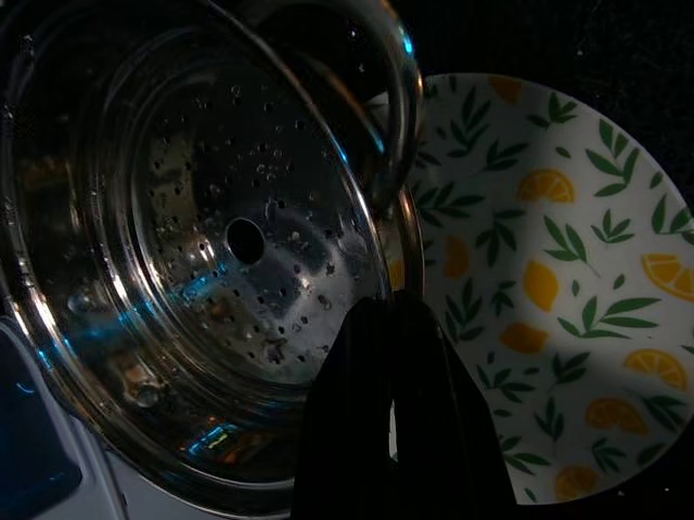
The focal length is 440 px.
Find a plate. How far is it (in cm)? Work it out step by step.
Position in the image: (564, 293)
Edges: (533, 84), (596, 493)
Size in pixels = √((596 − 533)² + (493 − 84)²) = 414 px
Physical size ≈ 15.1 cm
Distance from the camera = focal length × physical size / size in pixels = 440 × 15.1 / 414 = 16.0 cm
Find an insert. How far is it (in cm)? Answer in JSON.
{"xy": [207, 248], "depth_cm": 20.0}
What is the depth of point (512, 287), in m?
0.172
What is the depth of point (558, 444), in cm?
17.0
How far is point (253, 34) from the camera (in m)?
0.094
